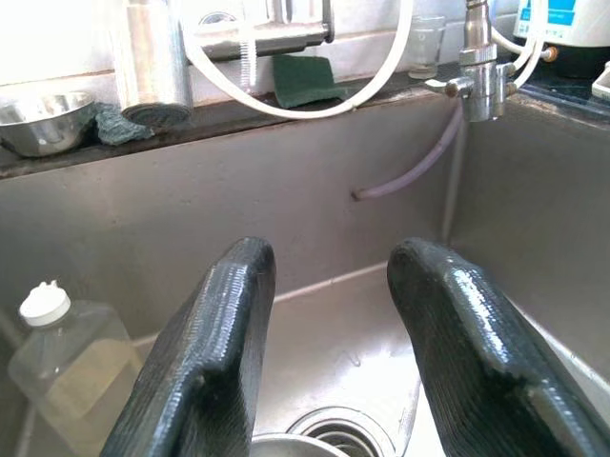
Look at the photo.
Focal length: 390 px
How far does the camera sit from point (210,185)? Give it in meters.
0.356
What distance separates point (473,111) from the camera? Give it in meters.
0.283
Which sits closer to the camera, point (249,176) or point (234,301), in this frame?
point (234,301)
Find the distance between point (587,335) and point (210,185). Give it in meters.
0.386
